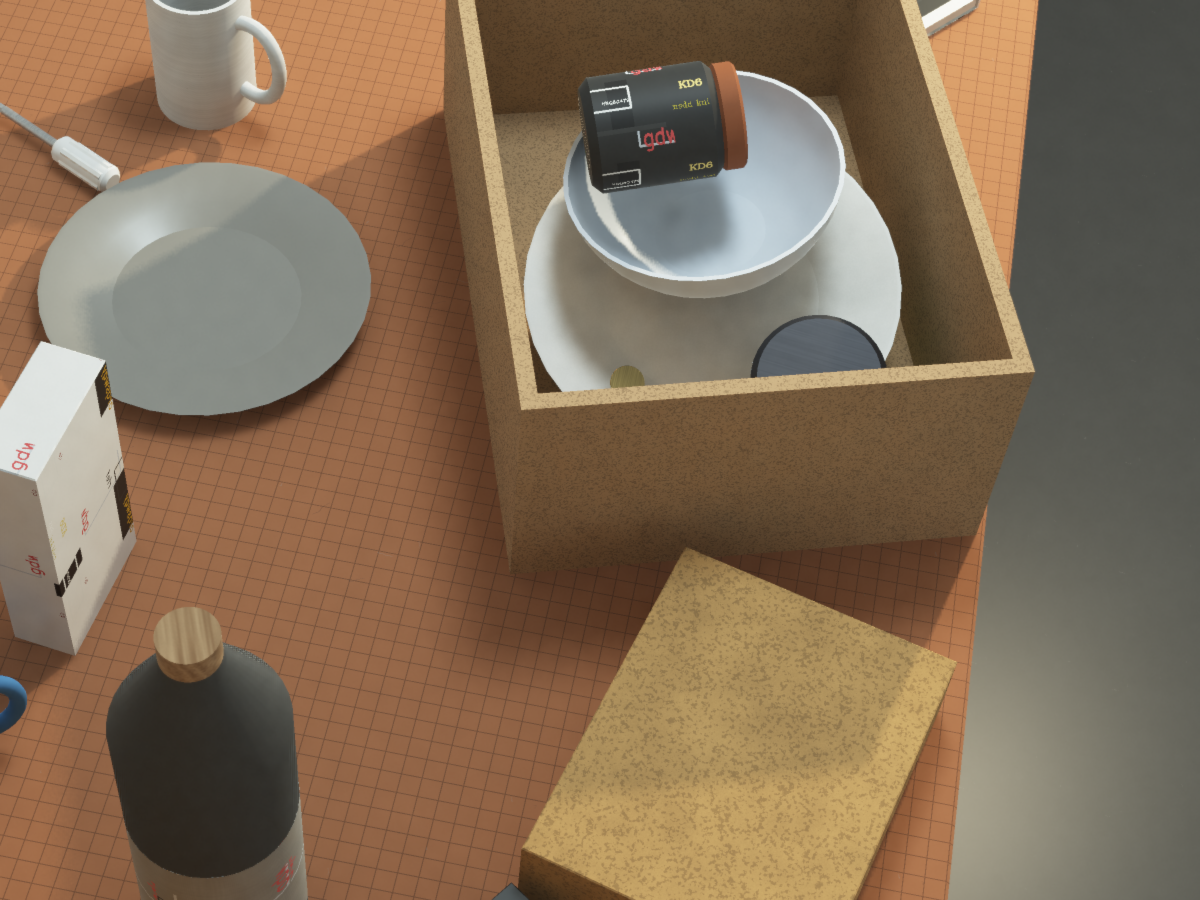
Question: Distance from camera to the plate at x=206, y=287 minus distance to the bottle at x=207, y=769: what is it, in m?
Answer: 0.48 meters

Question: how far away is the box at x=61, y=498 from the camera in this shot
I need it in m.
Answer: 1.27 meters

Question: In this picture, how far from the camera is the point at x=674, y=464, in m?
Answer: 1.35 meters

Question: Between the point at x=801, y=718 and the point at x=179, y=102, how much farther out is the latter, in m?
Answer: 0.30 meters

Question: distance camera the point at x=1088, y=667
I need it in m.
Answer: 2.44 meters

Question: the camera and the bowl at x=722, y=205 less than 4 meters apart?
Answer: yes

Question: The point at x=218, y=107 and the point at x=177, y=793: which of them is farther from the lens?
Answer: the point at x=218, y=107

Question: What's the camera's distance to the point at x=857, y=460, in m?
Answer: 1.38 meters

